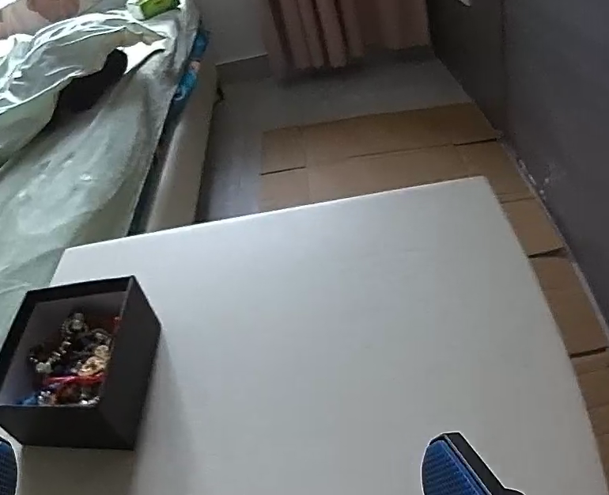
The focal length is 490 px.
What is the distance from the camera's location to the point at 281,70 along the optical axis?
5.541 ft

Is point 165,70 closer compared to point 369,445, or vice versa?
point 369,445

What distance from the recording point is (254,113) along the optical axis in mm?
1619

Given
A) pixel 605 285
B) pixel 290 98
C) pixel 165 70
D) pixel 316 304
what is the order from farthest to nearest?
pixel 290 98, pixel 165 70, pixel 605 285, pixel 316 304

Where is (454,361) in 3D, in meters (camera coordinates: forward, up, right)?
(0.306, -0.072, 0.101)

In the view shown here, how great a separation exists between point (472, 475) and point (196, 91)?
4.401 ft

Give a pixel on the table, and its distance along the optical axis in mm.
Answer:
(330, 388), 311 mm

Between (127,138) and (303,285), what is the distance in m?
0.49

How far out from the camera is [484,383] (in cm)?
28.9

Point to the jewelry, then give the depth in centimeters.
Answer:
(73, 360), 32.0 centimeters

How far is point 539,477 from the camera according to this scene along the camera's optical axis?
0.23 metres

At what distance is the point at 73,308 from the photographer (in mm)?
357

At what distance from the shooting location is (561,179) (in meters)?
0.93

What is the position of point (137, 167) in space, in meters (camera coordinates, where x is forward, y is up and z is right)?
(0.759, 0.135, -0.269)

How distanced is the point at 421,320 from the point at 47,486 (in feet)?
0.95

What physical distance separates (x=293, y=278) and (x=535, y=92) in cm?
86.5

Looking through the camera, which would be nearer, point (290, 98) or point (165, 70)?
point (165, 70)

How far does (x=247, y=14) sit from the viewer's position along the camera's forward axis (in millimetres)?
1653

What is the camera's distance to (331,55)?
5.387 ft
